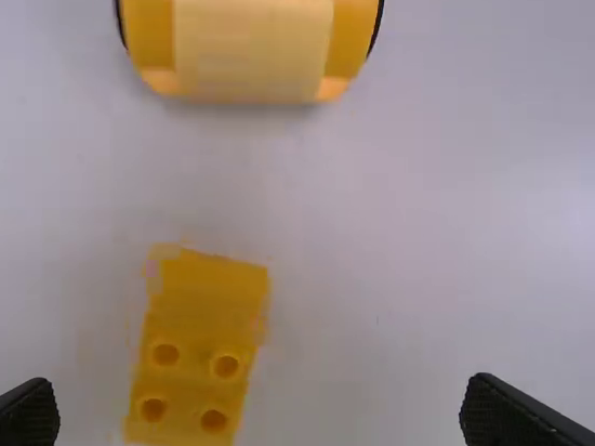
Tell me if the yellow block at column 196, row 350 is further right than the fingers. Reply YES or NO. NO
